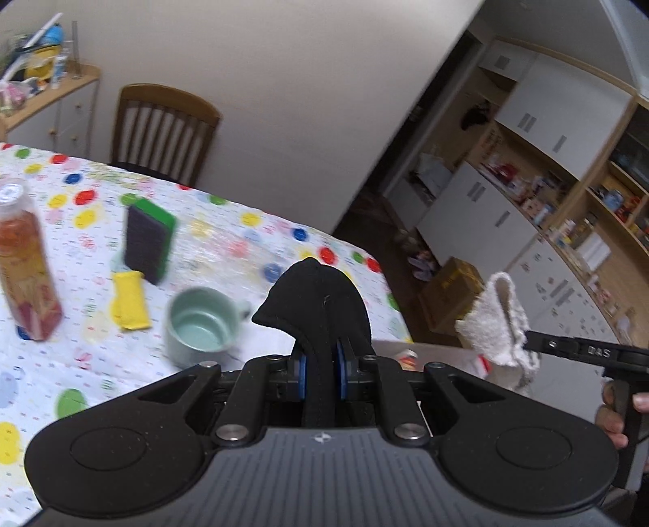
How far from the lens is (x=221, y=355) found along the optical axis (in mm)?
295

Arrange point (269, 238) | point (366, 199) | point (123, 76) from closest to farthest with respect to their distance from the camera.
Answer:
point (269, 238) → point (123, 76) → point (366, 199)

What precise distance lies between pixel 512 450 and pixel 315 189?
136.9 cm

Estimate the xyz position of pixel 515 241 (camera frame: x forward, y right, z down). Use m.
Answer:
(1.730, 1.300, -0.189)

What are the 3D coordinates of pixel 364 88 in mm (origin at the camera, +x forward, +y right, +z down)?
(1046, 172, -722)

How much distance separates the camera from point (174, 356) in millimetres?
295

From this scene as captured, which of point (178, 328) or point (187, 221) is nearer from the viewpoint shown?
point (178, 328)

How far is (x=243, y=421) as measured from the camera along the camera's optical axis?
6.1 centimetres

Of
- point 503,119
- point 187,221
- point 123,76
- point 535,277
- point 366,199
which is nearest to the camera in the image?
point 187,221

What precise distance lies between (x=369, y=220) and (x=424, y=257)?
59.4cm

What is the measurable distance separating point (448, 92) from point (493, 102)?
46.9 cm

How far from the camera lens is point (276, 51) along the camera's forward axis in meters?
0.884

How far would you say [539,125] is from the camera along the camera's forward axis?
5.183ft

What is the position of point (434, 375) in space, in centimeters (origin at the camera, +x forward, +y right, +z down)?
(8.4, 3.4, 3.2)

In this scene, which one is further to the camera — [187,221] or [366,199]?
[366,199]

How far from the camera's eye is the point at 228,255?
486 millimetres

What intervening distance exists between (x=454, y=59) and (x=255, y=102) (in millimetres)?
2423

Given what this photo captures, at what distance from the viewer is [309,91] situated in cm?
102.6

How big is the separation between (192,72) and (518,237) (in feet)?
6.699

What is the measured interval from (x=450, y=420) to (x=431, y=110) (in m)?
3.204

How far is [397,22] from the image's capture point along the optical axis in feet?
2.797

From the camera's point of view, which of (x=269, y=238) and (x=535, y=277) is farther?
(x=535, y=277)

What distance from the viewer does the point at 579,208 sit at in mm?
1421
